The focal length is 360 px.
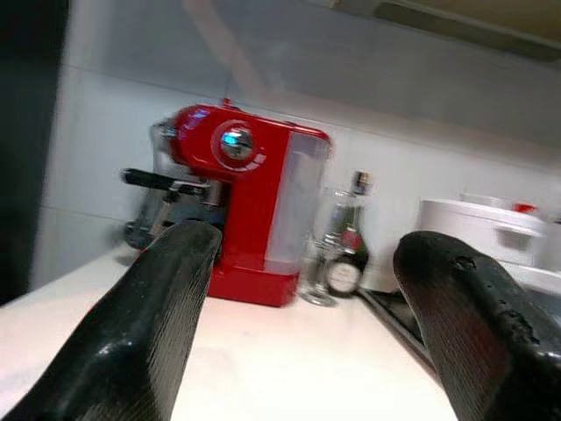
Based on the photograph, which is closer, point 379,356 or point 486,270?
point 486,270

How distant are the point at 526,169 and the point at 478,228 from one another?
17.32 inches

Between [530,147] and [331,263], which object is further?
[530,147]

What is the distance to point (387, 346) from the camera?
489 mm

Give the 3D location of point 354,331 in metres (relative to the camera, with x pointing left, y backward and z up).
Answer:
(-0.116, -0.526, -0.188)

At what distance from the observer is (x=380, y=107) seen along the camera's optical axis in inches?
31.81

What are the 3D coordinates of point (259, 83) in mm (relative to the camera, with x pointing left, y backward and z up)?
(39, -777, 269)

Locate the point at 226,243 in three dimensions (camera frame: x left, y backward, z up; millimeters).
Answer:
(78, -540, -58)

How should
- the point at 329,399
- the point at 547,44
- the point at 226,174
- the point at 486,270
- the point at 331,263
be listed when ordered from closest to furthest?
the point at 486,270 < the point at 329,399 < the point at 226,174 < the point at 331,263 < the point at 547,44

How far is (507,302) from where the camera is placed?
63mm

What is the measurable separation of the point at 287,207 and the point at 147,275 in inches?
18.83

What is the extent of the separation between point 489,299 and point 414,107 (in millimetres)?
838

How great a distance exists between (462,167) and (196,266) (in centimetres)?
89.0

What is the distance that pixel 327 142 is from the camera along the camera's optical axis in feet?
1.831

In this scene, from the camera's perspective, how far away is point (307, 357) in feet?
1.346

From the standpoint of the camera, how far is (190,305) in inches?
3.01

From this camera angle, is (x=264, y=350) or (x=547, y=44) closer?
(x=264, y=350)

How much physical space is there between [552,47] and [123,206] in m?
1.016

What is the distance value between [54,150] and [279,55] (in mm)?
518

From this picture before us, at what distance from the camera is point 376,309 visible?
635 mm

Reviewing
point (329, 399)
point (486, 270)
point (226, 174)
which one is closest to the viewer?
point (486, 270)

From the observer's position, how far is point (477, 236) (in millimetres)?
550

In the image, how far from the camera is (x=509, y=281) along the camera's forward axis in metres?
0.068
